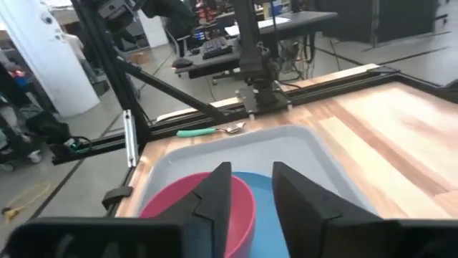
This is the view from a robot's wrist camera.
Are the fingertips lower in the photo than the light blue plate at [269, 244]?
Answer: No.
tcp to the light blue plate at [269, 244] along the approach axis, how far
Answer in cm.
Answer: Around 13.4 cm forward.
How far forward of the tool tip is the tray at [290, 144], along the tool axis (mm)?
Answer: Approx. 354 mm.
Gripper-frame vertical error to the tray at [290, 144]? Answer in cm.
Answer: The gripper's vertical error to the tray at [290, 144], expressed in its own frame, is 14.3 cm down.
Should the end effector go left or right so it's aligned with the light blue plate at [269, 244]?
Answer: Right for the light blue plate at [269, 244].
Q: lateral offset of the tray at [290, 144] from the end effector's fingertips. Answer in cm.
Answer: Something like 11.7 cm to the right.
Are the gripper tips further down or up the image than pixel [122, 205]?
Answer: In the image, the gripper tips appear further up.
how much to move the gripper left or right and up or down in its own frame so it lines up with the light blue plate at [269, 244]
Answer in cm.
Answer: You'd move 4.1 cm to the right and 18.7 cm down.
